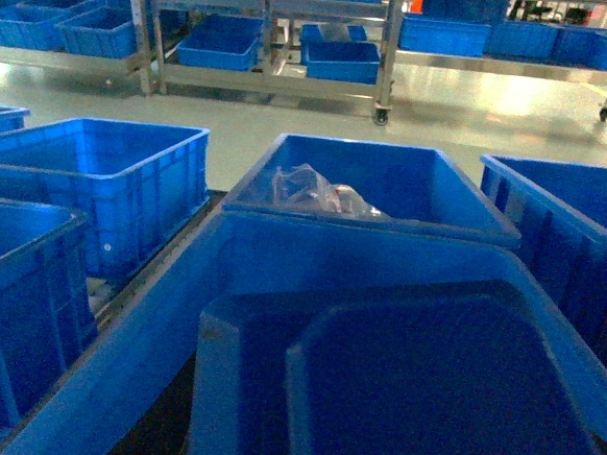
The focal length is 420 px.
What's the camera's distance to the surface at (106, 279)? No need to be exact. Answer in a sentence.
It's roughly 63 centimetres from the lens.

Compute the depth of the surface at (590, 399) in camera coordinates. No need to be exact. Tell me briefly.
Roughly 27 centimetres.

The surface at (95, 410) or the surface at (527, 280): which one is nearer the camera? Answer in a sentence.
The nearer one is the surface at (95, 410).

Checking: how far is the surface at (54, 270) from the surface at (527, 280)? No need to be exact. Tell me briefly.
Somewhere around 45 centimetres.

Is the surface at (494, 159) or is the surface at (54, 270) the farther one from the camera? Answer in a sentence.
That would be the surface at (494, 159).

From where this photo was taken, how far away is the surface at (38, 205)? No need to be exact. Tell me briefly.
45 centimetres from the camera.

